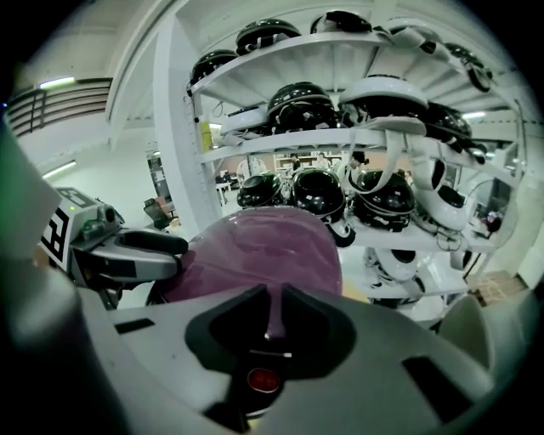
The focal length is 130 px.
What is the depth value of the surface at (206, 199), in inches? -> It's roughly 30.0 in from the lens.
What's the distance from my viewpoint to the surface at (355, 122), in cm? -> I'd estimate 37.8 cm.
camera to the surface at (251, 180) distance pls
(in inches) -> The camera is 34.6 in from the surface at (251, 180).
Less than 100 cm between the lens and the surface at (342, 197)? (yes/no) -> Yes
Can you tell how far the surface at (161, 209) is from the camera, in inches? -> Its depth is about 107.4 in.
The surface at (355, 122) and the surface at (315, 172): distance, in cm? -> It's about 32.6 cm.
